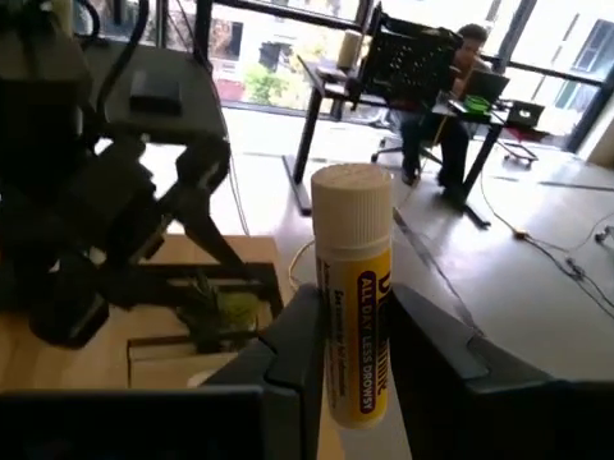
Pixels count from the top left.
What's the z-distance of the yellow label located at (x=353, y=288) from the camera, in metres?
0.093 m
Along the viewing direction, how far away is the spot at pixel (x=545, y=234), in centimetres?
329.2 cm
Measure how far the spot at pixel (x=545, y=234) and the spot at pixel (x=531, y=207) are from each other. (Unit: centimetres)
43.8 cm
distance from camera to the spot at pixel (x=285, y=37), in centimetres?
351.8 cm
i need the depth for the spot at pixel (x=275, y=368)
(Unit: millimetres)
64 mm
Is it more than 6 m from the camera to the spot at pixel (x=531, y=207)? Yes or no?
no
